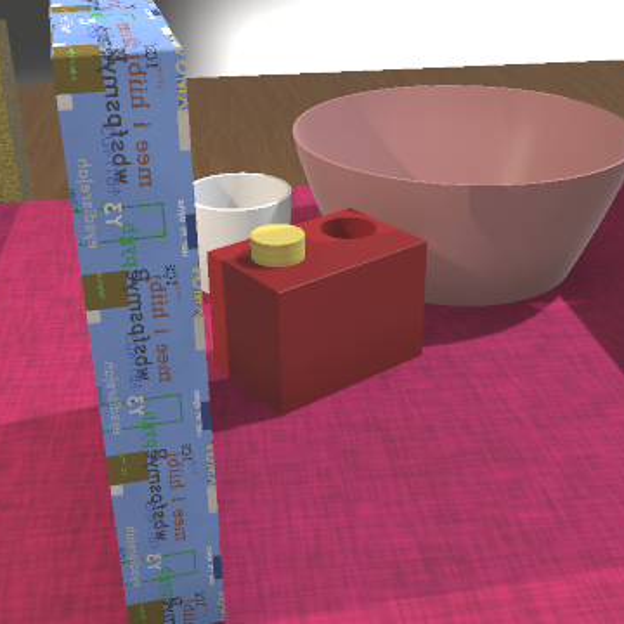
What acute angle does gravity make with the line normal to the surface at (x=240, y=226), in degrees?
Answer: 87
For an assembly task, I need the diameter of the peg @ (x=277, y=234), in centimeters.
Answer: 3.1
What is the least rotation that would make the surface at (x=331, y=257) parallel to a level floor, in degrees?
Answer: 0
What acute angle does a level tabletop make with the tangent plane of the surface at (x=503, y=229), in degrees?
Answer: 71
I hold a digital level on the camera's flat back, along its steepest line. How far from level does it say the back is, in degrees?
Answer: 63
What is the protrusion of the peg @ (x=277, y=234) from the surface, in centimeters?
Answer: 1.3
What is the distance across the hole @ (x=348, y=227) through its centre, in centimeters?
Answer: 3.5
